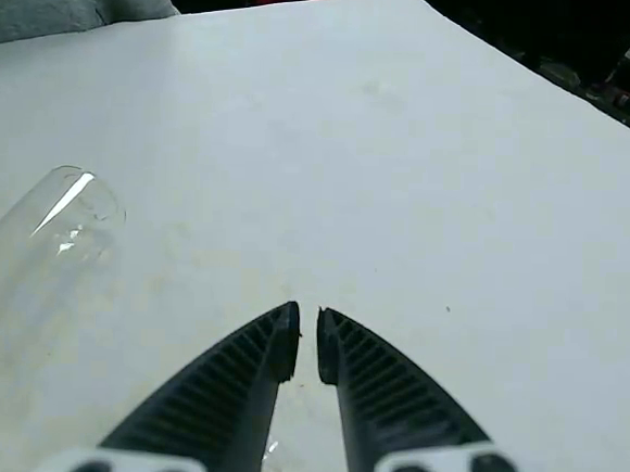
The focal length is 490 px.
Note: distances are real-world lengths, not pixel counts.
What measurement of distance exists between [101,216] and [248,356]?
231 mm

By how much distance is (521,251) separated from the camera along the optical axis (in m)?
0.318

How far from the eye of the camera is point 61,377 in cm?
23.6

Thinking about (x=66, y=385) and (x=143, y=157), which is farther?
(x=143, y=157)

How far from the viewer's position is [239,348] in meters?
0.115

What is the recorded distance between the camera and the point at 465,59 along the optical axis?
1.650ft

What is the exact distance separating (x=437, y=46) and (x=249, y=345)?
19.10 inches

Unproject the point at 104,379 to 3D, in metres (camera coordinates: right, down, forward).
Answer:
(-0.100, 0.068, 0.237)

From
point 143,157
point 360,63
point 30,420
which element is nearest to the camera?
point 30,420

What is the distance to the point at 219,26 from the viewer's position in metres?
0.509

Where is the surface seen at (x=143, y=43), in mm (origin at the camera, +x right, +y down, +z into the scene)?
(-160, -180, 468)

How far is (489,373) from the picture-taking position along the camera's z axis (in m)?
0.254

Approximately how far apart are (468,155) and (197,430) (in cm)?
34.5

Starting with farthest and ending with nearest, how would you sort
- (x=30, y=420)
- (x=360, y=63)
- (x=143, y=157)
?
(x=360, y=63), (x=143, y=157), (x=30, y=420)

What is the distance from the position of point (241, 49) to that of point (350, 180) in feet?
0.695

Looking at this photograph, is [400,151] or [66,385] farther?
[400,151]

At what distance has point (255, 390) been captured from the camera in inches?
4.11

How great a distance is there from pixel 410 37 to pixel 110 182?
0.361 m

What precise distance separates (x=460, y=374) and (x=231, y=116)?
10.49 inches

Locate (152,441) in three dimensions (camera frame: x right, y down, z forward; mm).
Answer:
(-28, 35, 84)

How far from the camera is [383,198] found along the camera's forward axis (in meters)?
0.344

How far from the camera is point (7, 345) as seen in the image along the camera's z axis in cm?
24.4

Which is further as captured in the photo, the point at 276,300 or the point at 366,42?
the point at 366,42
